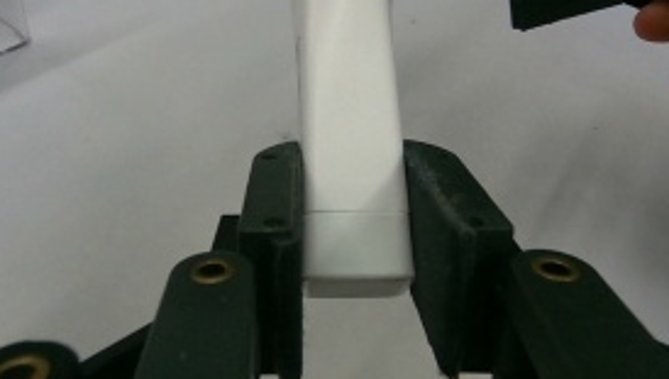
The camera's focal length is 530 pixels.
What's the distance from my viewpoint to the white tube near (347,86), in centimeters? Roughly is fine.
About 9 centimeters.
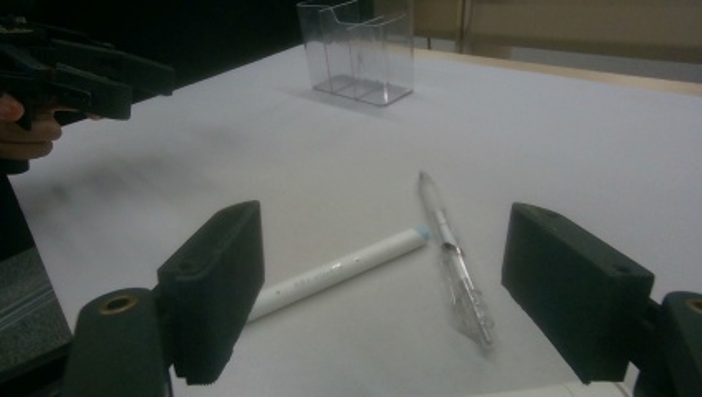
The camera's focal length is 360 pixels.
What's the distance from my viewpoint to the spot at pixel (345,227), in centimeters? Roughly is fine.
About 25 centimeters.
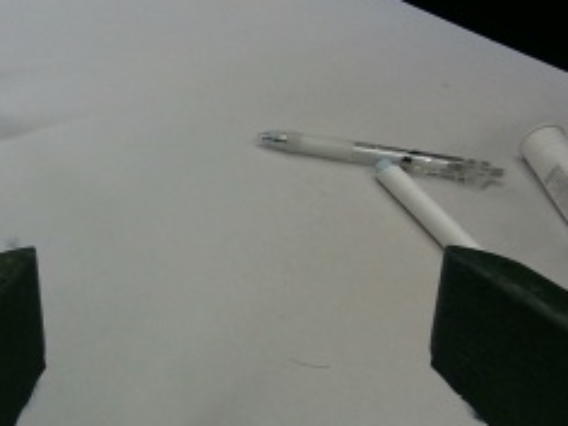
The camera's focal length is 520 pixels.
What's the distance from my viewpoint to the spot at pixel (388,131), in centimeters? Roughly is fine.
About 36 centimeters.
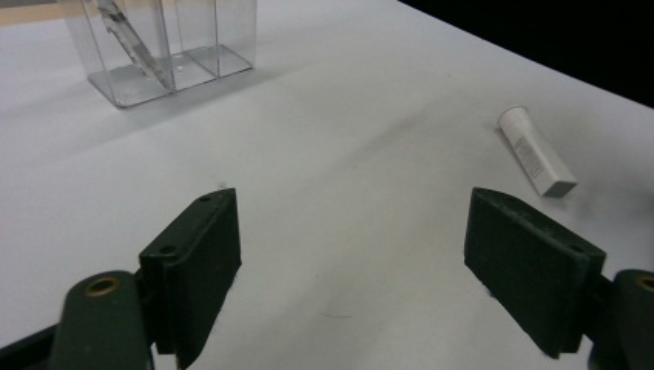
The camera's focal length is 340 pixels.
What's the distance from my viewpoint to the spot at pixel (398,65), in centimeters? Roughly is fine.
About 37 centimeters.
